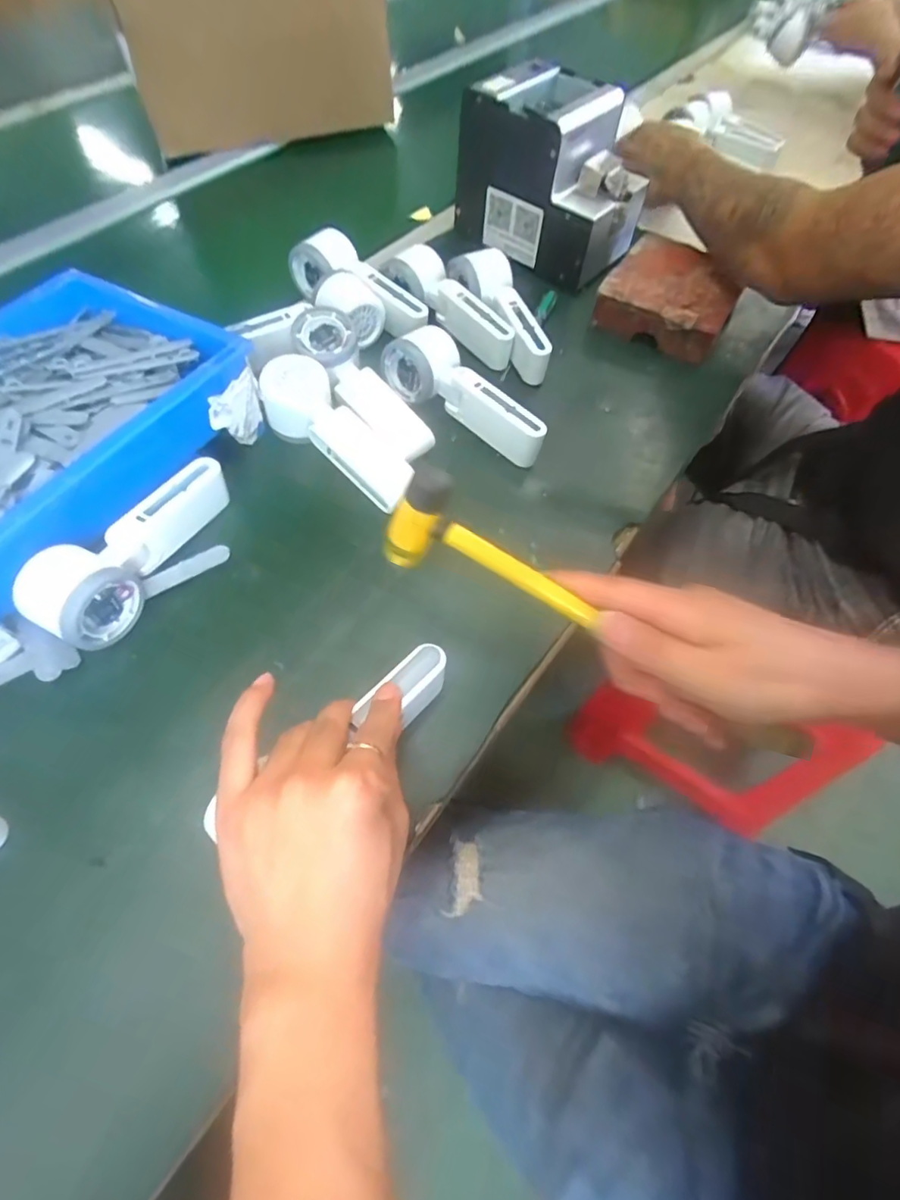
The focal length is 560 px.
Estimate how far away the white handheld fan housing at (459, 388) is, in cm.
51.0
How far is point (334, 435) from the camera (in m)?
0.468
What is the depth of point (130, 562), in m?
0.386
